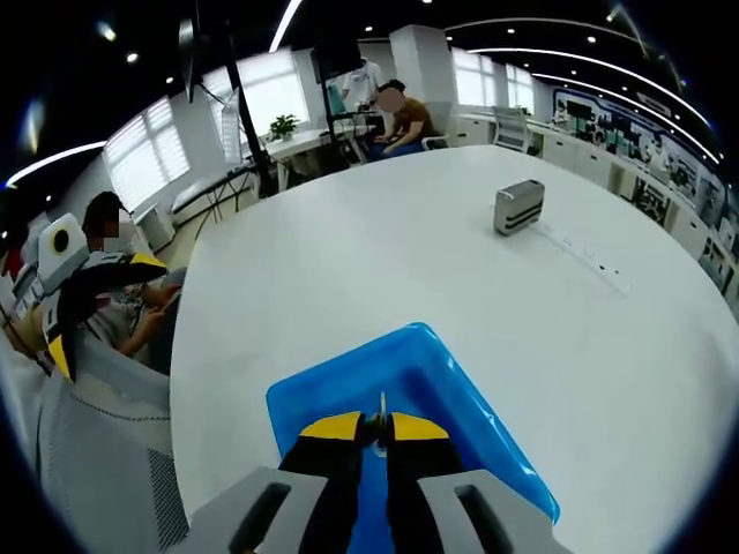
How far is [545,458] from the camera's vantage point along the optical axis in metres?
0.118

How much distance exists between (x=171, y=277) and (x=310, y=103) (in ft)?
13.076

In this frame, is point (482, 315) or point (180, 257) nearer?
point (482, 315)

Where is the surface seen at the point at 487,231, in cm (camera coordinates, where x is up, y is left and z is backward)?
(9.6, -17.3, -33.0)

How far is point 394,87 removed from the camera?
143.7 cm

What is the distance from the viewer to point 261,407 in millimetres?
187

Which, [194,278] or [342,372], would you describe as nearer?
[342,372]

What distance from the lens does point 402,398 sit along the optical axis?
17.7cm

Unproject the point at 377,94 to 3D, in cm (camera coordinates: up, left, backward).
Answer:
(179.7, -3.8, -163.2)

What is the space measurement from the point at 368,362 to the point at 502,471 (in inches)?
4.65

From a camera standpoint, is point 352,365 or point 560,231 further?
point 560,231

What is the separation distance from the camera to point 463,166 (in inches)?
22.60

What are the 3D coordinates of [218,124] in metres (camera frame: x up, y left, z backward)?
(2.672, 2.401, -2.527)

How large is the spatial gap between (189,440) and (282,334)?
16.0cm

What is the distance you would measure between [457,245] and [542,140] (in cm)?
263.3

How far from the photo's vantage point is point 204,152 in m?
2.700

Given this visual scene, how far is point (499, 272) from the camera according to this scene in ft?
0.868

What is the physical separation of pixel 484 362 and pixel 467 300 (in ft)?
0.245

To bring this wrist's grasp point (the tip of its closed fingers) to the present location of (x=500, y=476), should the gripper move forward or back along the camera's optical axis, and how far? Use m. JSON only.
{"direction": "back", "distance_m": 0.020}

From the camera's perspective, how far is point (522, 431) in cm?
14.1

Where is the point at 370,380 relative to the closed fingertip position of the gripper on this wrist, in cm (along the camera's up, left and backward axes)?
(-0.3, 0.6, -5.3)

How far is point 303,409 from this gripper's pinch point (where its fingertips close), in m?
0.068

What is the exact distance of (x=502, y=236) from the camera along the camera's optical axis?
31.7 cm

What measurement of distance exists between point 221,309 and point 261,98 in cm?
419.8

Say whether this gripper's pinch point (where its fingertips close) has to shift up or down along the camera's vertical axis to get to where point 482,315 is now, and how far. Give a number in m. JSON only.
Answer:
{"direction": "up", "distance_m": 0.041}

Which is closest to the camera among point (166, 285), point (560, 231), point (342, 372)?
point (342, 372)

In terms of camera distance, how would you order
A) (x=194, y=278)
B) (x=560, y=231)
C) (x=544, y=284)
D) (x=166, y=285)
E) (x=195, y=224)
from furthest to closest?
(x=195, y=224) → (x=166, y=285) → (x=194, y=278) → (x=560, y=231) → (x=544, y=284)
